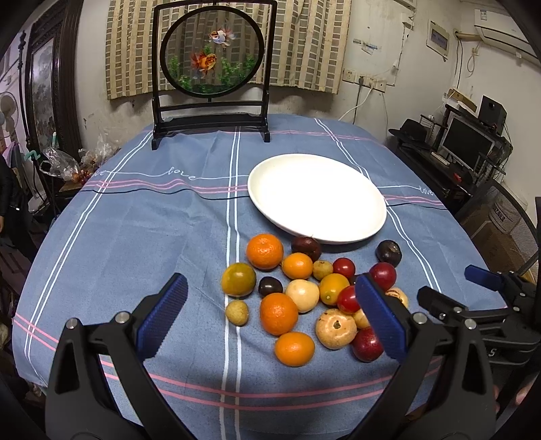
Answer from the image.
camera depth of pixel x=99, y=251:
9in
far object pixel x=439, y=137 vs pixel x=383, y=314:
Pixel x=439, y=137
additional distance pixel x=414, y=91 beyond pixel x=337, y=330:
34in
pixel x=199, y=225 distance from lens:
12in
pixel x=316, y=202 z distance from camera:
15in
